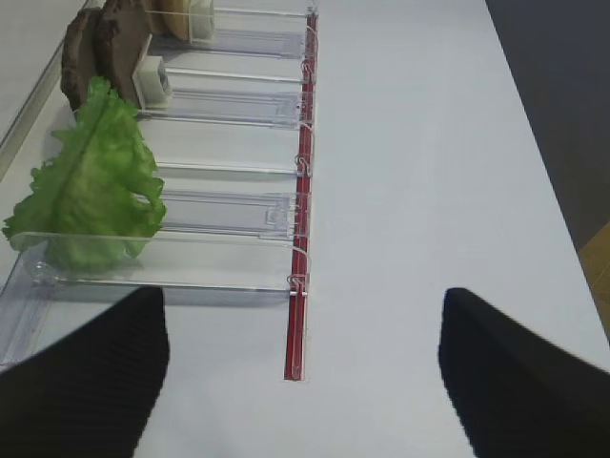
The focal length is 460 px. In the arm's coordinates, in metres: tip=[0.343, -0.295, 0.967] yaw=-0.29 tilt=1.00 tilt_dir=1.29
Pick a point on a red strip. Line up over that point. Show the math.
Red strip: pixel (300, 287)
Spot straight below the gripper: (307, 437)
Gap right in the picture ≈ -0.005 m
Gap up in the picture ≈ 0.093 m
Picture right, in the arm's axes = (cos(yaw), sin(yaw)) = (cos(-0.29), sin(-0.29)) = (0.958, -0.286)
Picture up, in the arm's axes = (-sin(yaw), cos(yaw)) = (0.286, 0.958)
Move = gap right * picture right + gap up * picture up = -0.005 * (0.958, -0.286) + 0.093 * (0.286, 0.958) = (0.022, 0.091) m
Goal = tip + move = (0.343, -0.295) + (0.022, 0.091) = (0.365, -0.204) m
Distance to move = sqrt(0.022^2 + 0.091^2) = 0.094 m
Lined up before moving (within 0.02 m)? 0.094 >= 0.02, so no
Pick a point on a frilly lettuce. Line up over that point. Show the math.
Frilly lettuce: pixel (91, 182)
Spot straight below the gripper: (307, 437)
Gap right in the picture ≈ -0.132 m
Gap up in the picture ≈ 0.131 m
Picture right, in the arm's axes = (cos(yaw), sin(yaw)) = (cos(-0.29), sin(-0.29)) = (0.958, -0.286)
Picture up, in the arm's axes = (-sin(yaw), cos(yaw)) = (0.286, 0.958)
Move = gap right * picture right + gap up * picture up = -0.132 * (0.958, -0.286) + 0.131 * (0.286, 0.958) = (-0.089, 0.163) m
Goal = tip + move = (0.343, -0.295) + (-0.089, 0.163) = (0.254, -0.132) m
Distance to move = sqrt((-0.089)^2 + 0.163^2) = 0.186 m
Lined up before moving (within 0.02 m)? 0.186 >= 0.02, so no
